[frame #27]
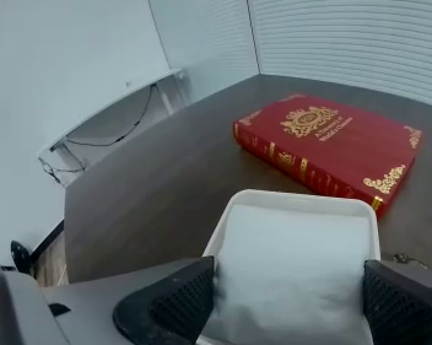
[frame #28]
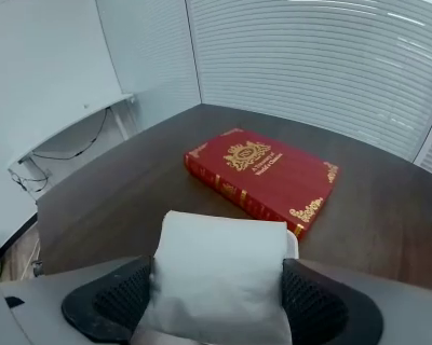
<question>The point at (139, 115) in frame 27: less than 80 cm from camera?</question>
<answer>no</answer>
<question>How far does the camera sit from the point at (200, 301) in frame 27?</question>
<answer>7.9 cm</answer>
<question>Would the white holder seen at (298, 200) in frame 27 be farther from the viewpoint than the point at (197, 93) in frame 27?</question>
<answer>no</answer>
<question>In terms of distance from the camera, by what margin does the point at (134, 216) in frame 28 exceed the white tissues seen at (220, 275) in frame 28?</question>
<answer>20.9 cm</answer>
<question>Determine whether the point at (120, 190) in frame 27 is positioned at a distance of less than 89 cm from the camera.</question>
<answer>yes</answer>
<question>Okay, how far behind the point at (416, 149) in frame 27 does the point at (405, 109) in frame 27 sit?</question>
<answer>13.0 cm</answer>
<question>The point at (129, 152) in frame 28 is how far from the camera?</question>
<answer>48.9 cm</answer>
